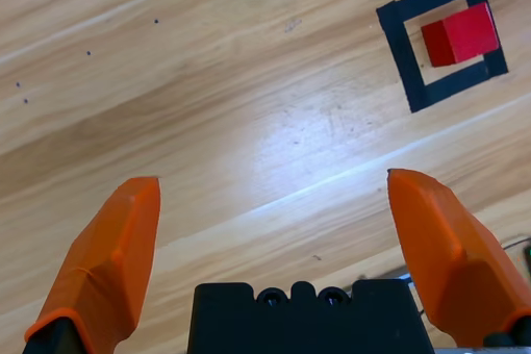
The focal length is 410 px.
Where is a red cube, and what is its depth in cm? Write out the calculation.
Pixel: (464, 35)
Endpoints: (452, 14), (468, 58)
Apparent size = sqrt((468 - 452)**2 + (58 - 14)**2) = 47 px
Real size ~ 3.9 cm
Depth = focal length * real size / apparent size = 410 * 3.9 / 47 = 34.0 cm
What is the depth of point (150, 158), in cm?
38.2
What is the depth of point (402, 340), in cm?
6.7
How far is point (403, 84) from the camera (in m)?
0.385
